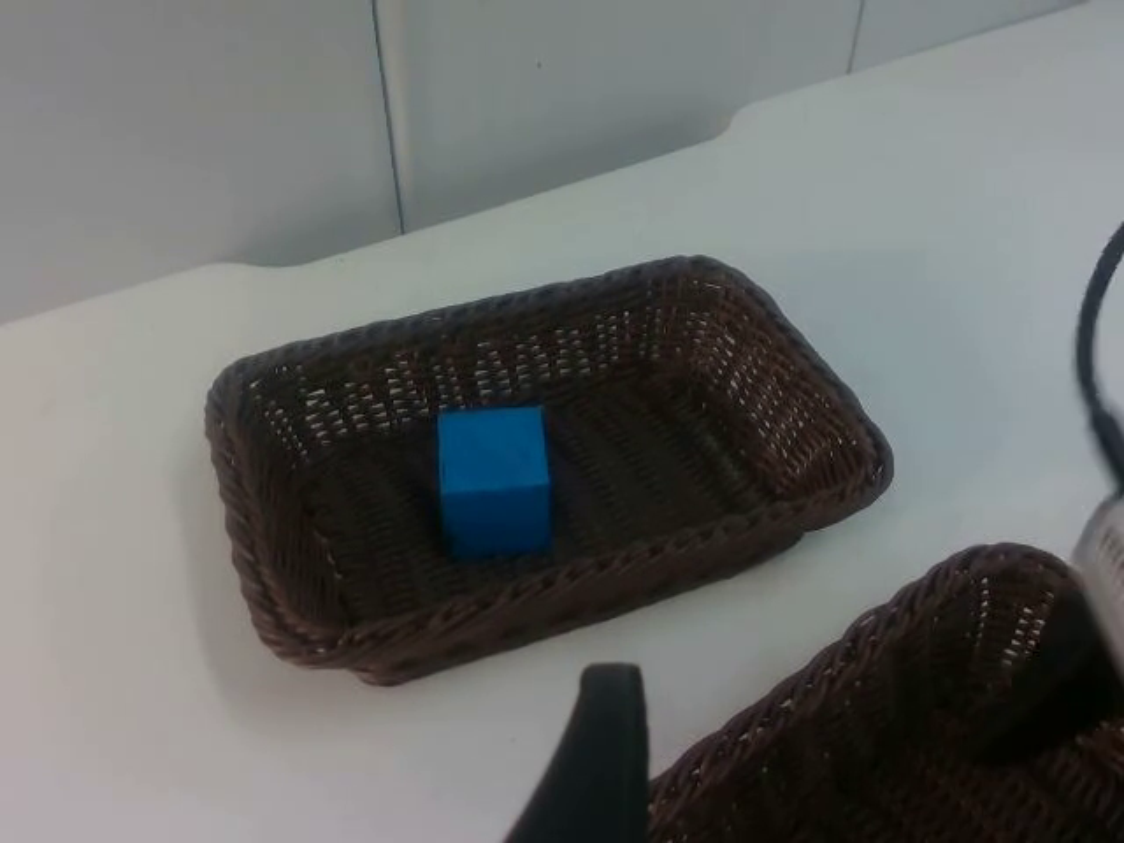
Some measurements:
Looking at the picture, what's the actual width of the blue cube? About 2.0 inches.
